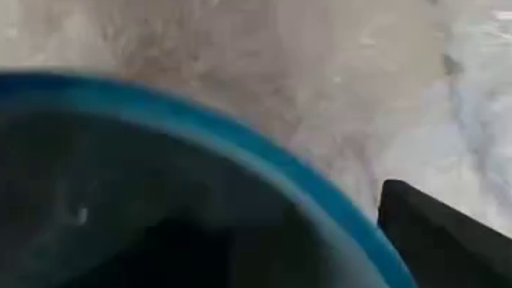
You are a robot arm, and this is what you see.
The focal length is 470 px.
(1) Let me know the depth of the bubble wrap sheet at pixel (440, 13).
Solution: 14.6 centimetres
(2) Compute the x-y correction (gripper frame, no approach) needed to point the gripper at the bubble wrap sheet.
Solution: right: 4.5 centimetres, up: 3.5 centimetres
